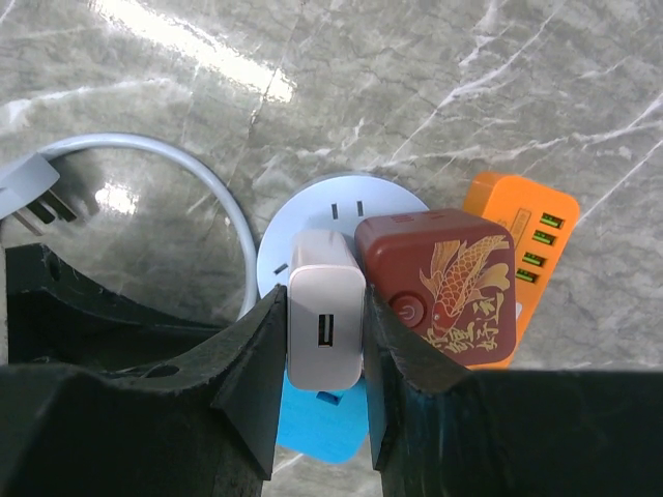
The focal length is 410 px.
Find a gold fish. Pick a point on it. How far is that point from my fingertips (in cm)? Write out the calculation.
Where the fingertips would meet: at (324, 297), depth ≈ 14.9 cm
Gold fish: at (440, 285), depth ≈ 15.1 cm
Forward = object depth − fingertip depth = 15.1 − 14.9 = 0.2 cm
Right of the fingertips ≈ 4.3 cm
Down from the fingertips ≈ -0.4 cm
Total distance = √(forward² + right² + down²) = √(0.2² + 4.3² + (-0.4)²) = 4.3 cm
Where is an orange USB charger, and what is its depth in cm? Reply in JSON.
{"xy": [523, 233], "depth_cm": 20.5}
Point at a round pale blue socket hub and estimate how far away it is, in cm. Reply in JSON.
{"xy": [342, 202], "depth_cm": 20.0}
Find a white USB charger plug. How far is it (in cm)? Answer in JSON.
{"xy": [326, 337], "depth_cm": 14.2}
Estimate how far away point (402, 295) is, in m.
0.15
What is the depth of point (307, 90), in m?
0.22
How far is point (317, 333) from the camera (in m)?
0.14
